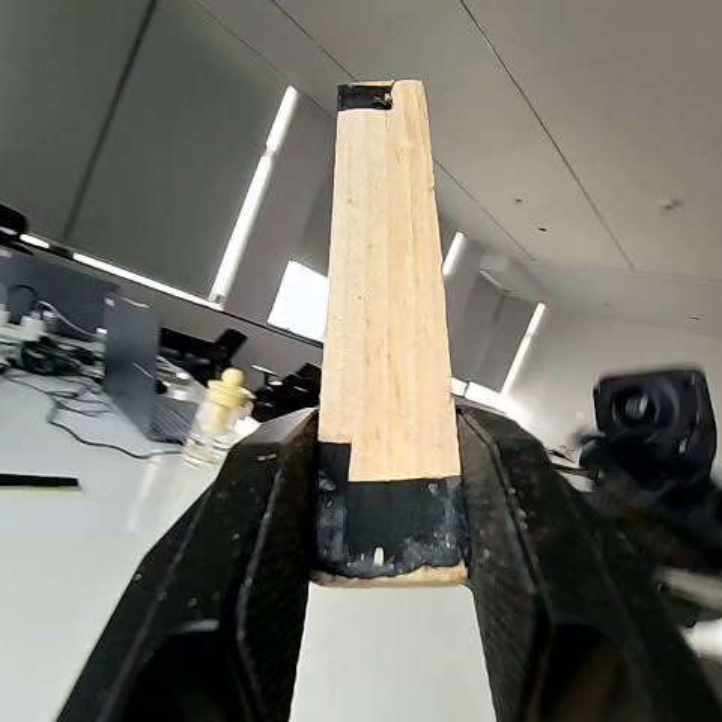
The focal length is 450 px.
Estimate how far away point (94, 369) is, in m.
1.104
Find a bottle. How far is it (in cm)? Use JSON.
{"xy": [227, 402], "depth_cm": 80.4}
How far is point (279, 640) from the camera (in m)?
0.064
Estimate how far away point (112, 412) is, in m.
0.909
